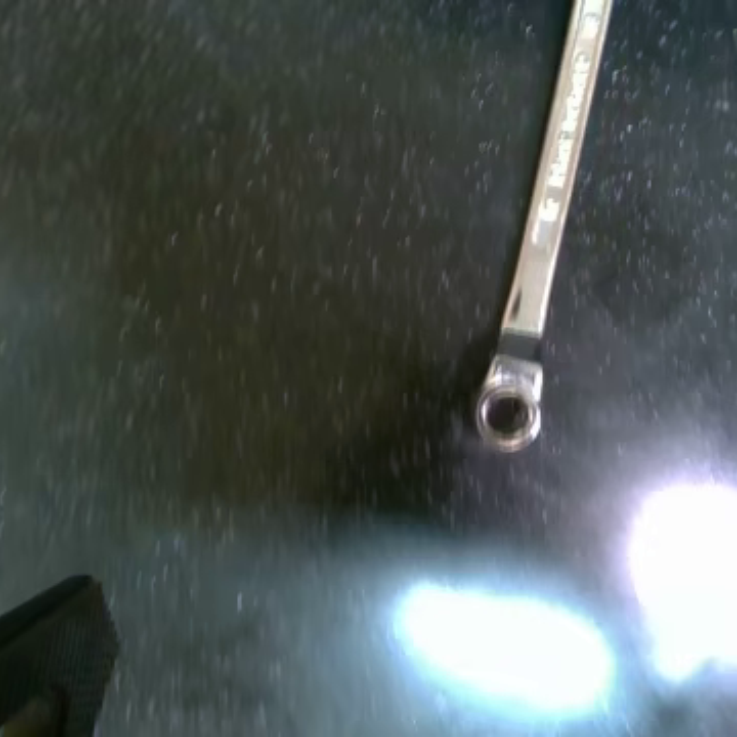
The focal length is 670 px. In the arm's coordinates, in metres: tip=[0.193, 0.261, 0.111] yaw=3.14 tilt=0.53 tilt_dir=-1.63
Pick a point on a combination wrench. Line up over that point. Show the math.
Combination wrench: pixel (553, 185)
Spot straight below the gripper: (427, 511)
Offset right in the picture ≈ 0.037 m
Offset up in the picture ≈ 0.097 m
Picture right, in the arm's axes = (cos(yaw), sin(yaw)) = (cos(3.14), sin(3.14)) = (-1.000, 0.002)
Picture up, in the arm's axes = (-sin(yaw), cos(yaw)) = (-0.002, -1.000)
Move = offset right × picture right + offset up × picture up = 0.037 × (-1.000, 0.002) + 0.097 × (-0.002, -1.000) = (-0.037, -0.097) m
Target = tip + move = (0.193, 0.261) + (-0.037, -0.097) = (0.156, 0.164) m
Length of the move = √((-0.037)² + (-0.097)²) = 0.104 m
Already lined up (within 0.02 m)? 0.104 ≥ 0.02, so no
